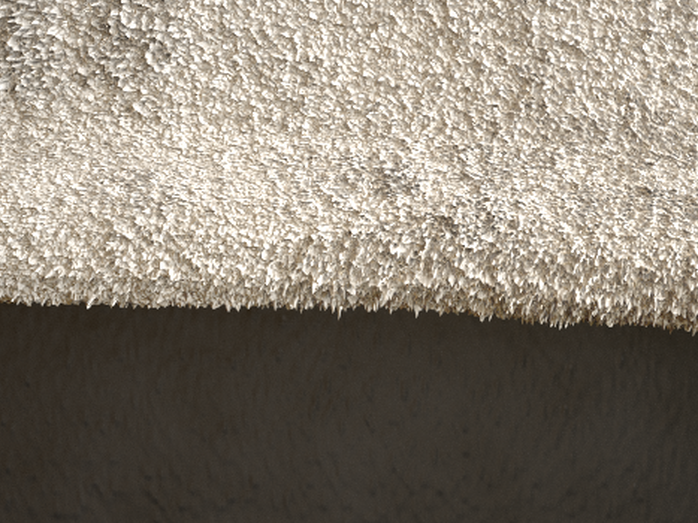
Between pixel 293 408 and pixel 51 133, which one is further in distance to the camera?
pixel 293 408

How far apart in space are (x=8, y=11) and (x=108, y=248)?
0.06 m

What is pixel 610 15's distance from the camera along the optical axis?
0.29 m

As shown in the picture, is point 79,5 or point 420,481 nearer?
point 79,5

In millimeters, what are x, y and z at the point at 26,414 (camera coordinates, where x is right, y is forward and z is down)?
(-85, 365, 40)

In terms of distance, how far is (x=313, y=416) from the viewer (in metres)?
0.36

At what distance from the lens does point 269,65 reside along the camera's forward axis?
30cm

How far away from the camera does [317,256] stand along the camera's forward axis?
12.2 inches

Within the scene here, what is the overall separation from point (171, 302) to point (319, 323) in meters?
0.04

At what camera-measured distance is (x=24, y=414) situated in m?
0.36

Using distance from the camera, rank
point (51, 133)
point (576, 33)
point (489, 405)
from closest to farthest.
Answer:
point (576, 33) → point (51, 133) → point (489, 405)

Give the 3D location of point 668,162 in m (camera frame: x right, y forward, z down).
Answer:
(0.07, 0.30, -0.02)

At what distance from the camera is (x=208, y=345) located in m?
0.35

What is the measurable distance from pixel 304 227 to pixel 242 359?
0.19ft

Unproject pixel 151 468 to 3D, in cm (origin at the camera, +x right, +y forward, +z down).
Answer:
(-5, 37, 6)

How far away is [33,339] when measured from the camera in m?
0.36

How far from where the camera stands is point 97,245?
315 mm

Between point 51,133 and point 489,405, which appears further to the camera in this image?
point 489,405

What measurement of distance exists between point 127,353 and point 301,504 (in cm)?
6

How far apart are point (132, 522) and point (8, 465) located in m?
0.04

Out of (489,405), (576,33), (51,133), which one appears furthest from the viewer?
(489,405)

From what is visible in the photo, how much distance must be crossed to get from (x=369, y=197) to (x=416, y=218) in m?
0.01

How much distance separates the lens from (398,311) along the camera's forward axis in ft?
1.13
